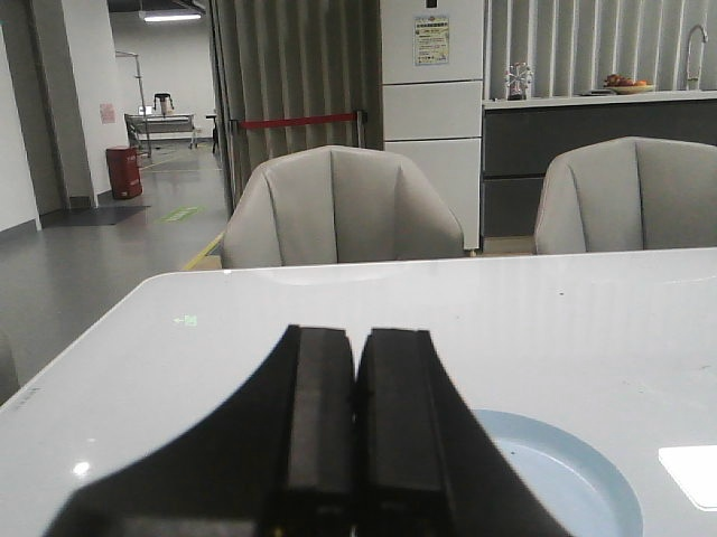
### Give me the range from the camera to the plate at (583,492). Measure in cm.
38.3 centimetres

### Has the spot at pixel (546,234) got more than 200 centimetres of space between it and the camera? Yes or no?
no

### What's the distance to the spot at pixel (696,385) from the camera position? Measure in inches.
20.1 inches

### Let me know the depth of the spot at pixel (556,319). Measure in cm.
66.7 centimetres

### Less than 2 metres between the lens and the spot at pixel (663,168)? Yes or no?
yes

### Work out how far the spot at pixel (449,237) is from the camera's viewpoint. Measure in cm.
109.6 centimetres

